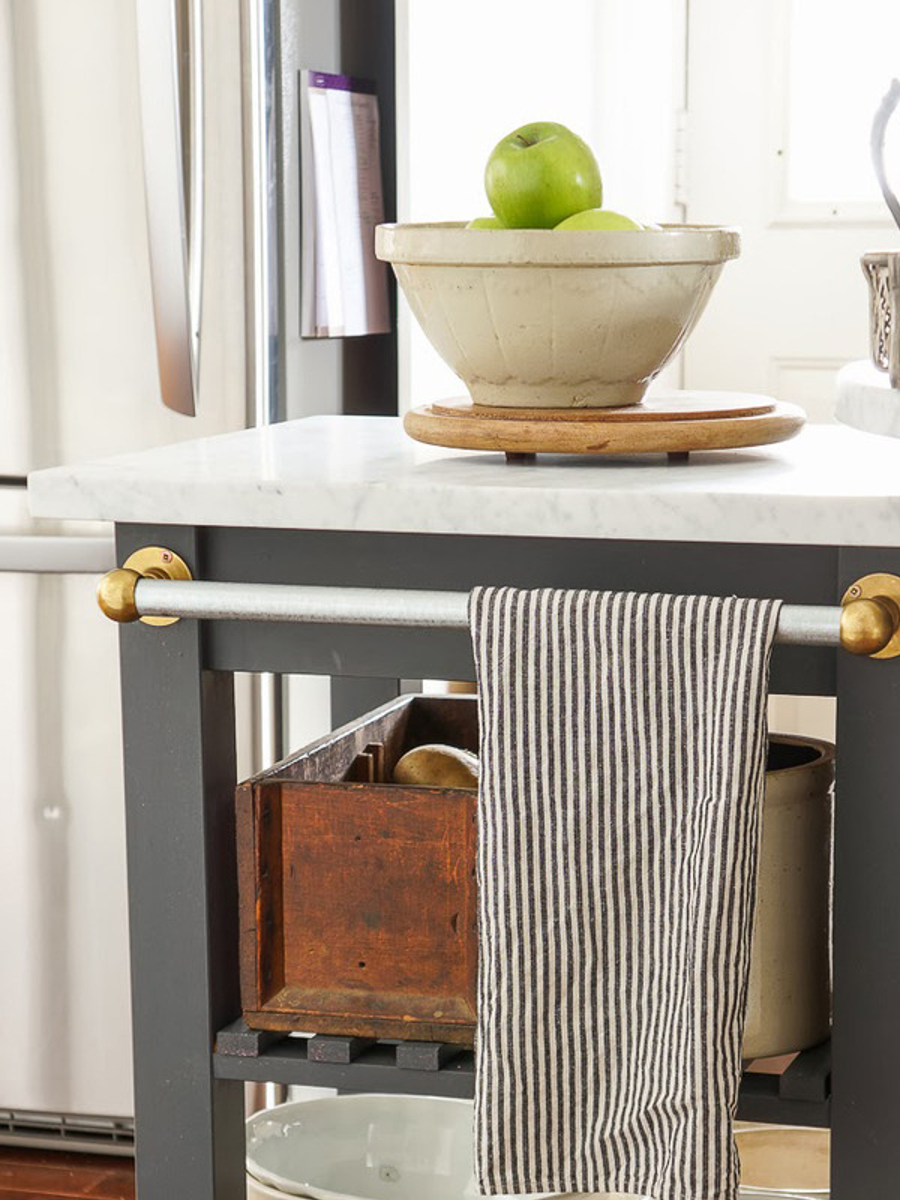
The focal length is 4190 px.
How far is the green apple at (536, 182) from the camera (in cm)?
248.9
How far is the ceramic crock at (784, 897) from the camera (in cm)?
250.1
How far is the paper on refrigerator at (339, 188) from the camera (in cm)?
355.1
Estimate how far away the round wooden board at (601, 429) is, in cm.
249.9
